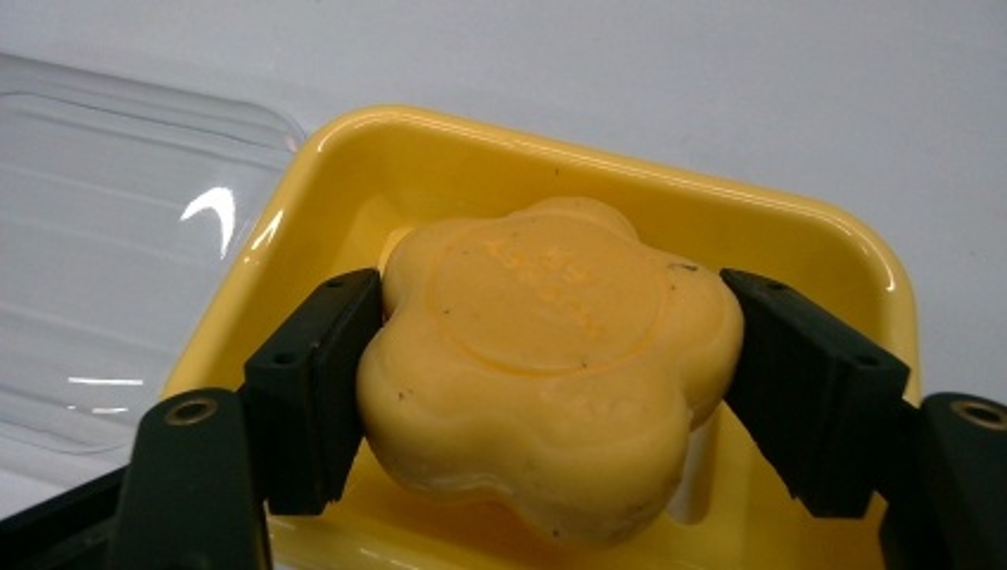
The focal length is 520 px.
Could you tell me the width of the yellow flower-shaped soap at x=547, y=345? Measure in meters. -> The true width of the yellow flower-shaped soap at x=547, y=345 is 0.05 m.
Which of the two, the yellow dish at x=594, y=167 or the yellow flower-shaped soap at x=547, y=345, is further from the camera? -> Depth comparison of the yellow dish at x=594, y=167 and the yellow flower-shaped soap at x=547, y=345: the farther is the yellow dish.
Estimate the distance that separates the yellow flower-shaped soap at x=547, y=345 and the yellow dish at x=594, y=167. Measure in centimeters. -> Going straight from the yellow flower-shaped soap at x=547, y=345 to the yellow dish at x=594, y=167 covers 5 cm.
